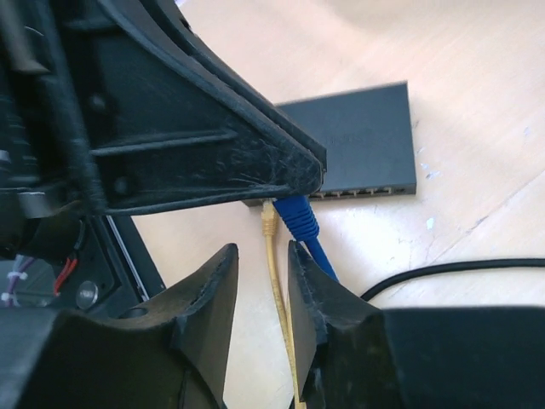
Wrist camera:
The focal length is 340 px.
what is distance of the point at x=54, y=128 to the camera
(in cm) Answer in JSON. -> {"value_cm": 11}
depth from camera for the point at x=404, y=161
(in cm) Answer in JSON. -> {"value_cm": 27}
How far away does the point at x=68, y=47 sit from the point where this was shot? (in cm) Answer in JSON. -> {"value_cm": 10}
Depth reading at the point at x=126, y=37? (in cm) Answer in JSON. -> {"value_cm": 10}
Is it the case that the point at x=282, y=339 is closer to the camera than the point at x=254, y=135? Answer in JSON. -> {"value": false}
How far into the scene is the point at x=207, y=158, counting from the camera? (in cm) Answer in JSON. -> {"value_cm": 12}
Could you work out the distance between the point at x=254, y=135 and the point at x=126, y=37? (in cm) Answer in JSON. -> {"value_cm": 5}
